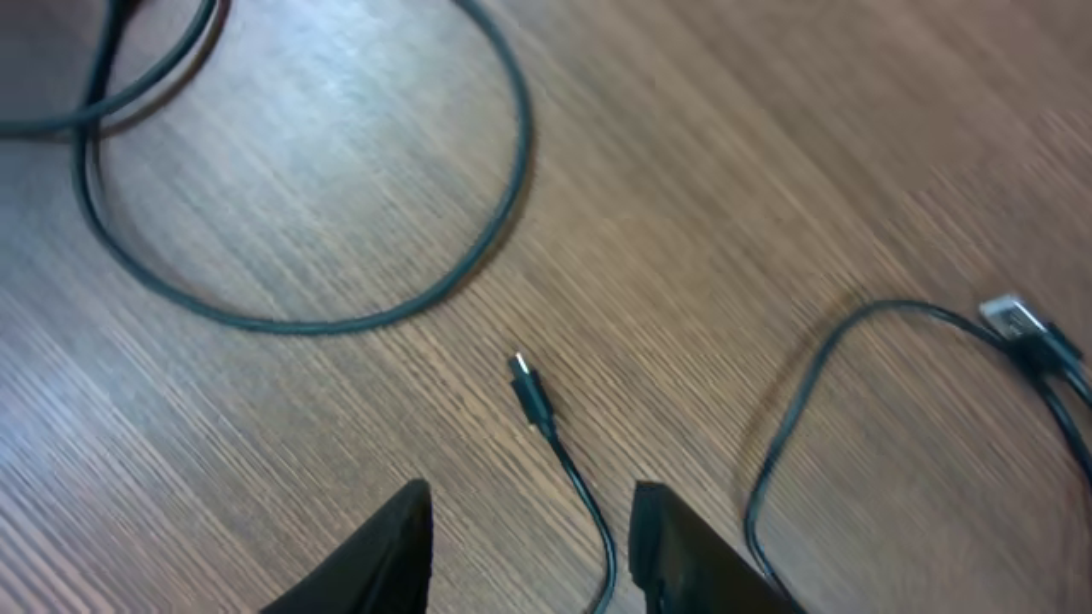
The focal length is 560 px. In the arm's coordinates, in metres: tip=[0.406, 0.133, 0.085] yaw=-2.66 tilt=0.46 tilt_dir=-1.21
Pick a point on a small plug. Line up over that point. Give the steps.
Small plug: at (529, 389)
Going straight down, the gripper lands at: (525, 418)
Error right in the picture ~ 0.001 m
Error up in the picture ~ 0.010 m
Picture right, in the arm's axes = (cos(yaw), sin(yaw)) = (cos(-2.66), sin(-2.66)) = (-0.886, -0.463)
Picture up, in the arm's axes = (-sin(yaw), cos(yaw)) = (0.463, -0.886)
Move = error right * picture right + error up * picture up = 0.001 * (-0.886, -0.463) + 0.010 * (0.463, -0.886) = (0.004, -0.009) m
Target = tip + move = (0.406, 0.133) + (0.004, -0.009) = (0.410, 0.124) m
Distance to move = sqrt(0.004**2 + (-0.009)**2) = 0.010 m
Already lined up (within 0.02 m)? 0.010 < 0.02, so yes
